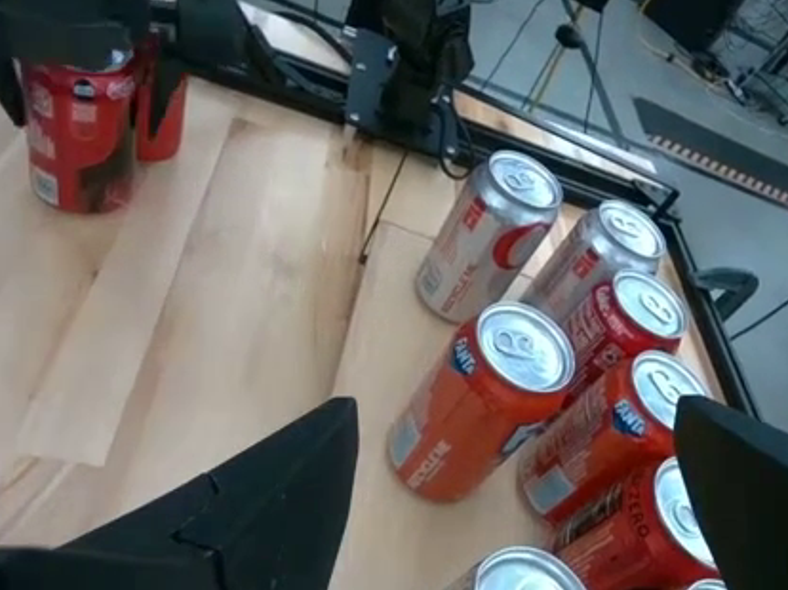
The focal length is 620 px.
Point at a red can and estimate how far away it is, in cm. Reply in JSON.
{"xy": [493, 391], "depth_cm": 29.0}
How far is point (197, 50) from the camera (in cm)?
37.6
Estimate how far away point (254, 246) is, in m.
0.493
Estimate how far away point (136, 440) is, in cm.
35.9
